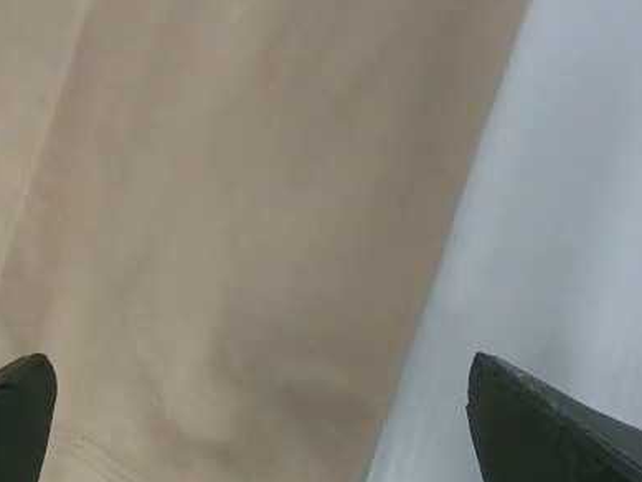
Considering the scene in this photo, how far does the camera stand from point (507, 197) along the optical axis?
0.204 m

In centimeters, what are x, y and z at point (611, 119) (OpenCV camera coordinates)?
(7.8, -3.2, 20.2)

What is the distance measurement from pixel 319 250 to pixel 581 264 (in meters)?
0.072

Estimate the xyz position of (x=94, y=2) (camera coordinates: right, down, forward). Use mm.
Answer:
(-69, -73, 218)

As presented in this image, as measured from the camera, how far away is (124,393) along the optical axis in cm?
21.1

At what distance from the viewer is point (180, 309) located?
0.690ft

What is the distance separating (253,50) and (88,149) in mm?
58

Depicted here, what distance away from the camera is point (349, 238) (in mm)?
207

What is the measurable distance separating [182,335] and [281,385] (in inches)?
1.30

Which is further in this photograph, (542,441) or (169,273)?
(169,273)

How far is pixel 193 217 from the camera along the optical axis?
21.2 centimetres

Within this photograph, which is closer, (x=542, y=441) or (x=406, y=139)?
(x=542, y=441)

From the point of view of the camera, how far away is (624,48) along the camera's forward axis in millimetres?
202

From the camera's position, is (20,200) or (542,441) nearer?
(542,441)

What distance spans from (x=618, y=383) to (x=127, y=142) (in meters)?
0.157

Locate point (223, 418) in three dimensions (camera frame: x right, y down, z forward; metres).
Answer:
(-0.029, 0.053, 0.207)

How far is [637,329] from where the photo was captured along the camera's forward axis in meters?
0.199

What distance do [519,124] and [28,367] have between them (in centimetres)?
14.4

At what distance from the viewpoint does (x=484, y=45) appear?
20.6 centimetres

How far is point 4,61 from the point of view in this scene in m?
0.220
